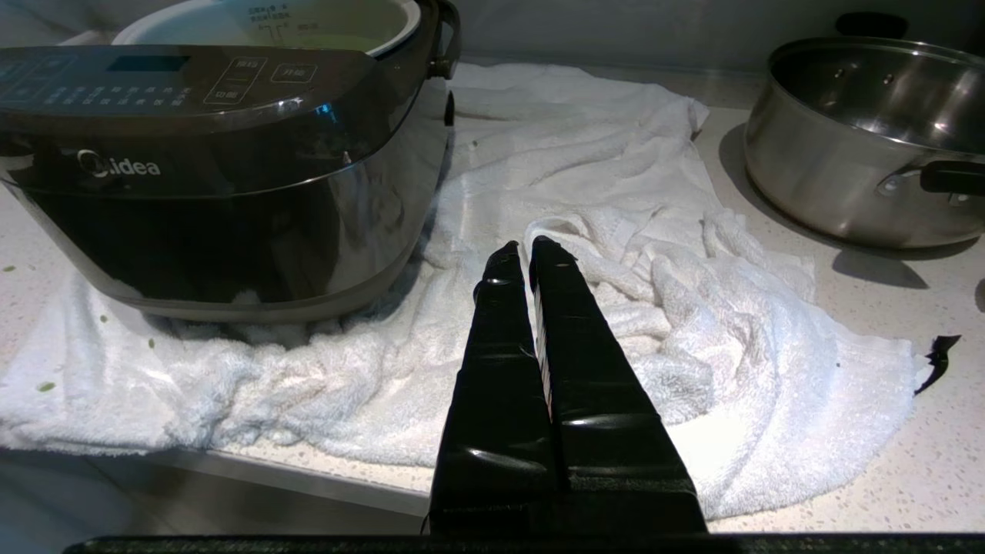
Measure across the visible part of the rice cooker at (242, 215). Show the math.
Physical size ≈ 16.9 cm
Edge pixels: (223, 45), (255, 322)
Size in the image = √((255 − 223)² + (322 − 45)²) = 279 px
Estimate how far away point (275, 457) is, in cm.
31.8
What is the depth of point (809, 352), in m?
0.35
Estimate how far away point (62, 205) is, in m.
0.26
